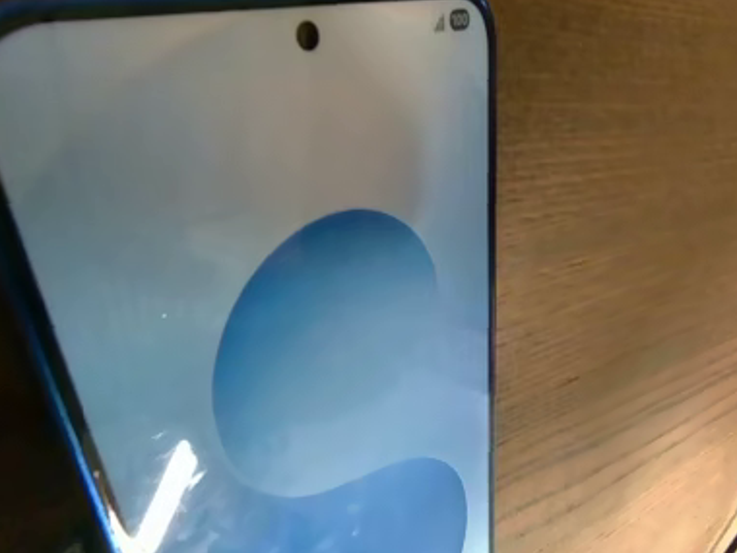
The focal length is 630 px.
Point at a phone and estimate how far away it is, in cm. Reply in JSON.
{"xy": [220, 146], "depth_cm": 8.0}
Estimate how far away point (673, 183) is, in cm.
17.0
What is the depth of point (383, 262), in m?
0.10
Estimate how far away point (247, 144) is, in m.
0.08
